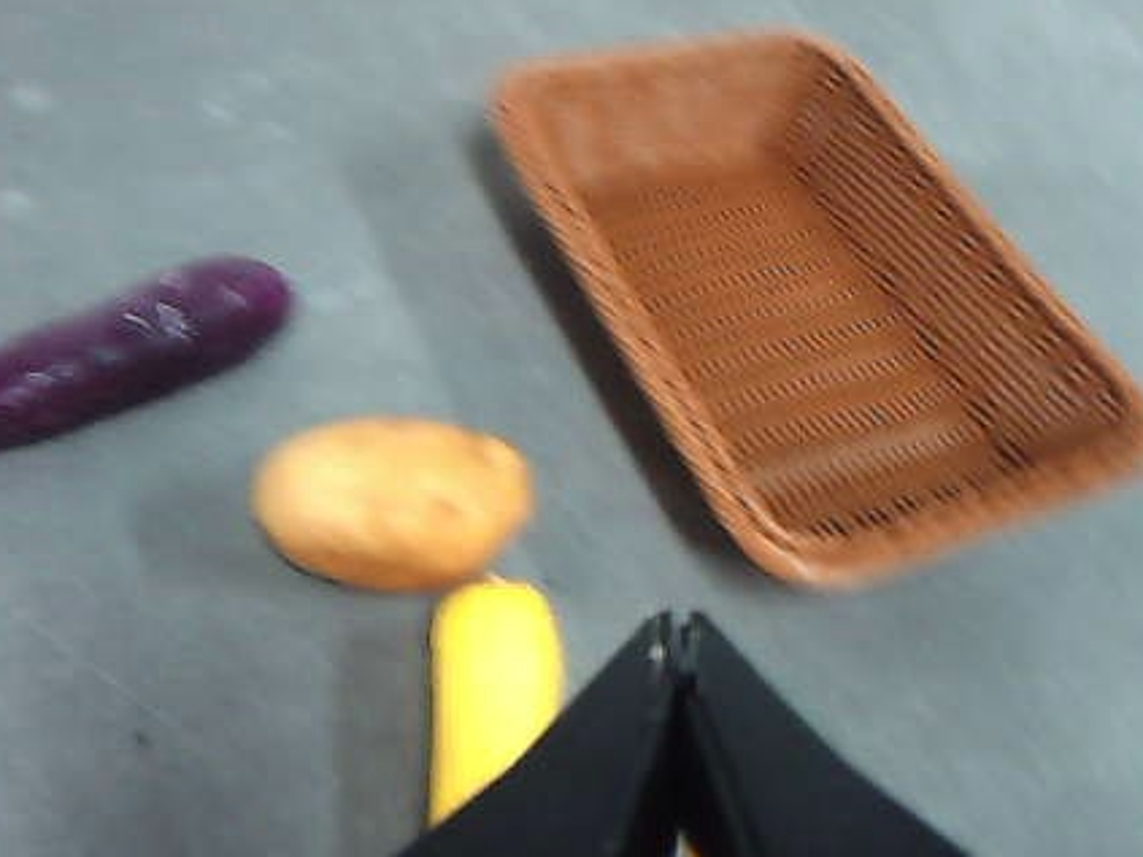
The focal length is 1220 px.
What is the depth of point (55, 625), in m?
0.419
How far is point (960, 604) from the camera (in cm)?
49.6
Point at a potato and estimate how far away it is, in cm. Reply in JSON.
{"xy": [395, 504], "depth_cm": 41.0}
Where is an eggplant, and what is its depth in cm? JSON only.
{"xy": [204, 314], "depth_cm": 47.3}
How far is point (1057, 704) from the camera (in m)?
0.476
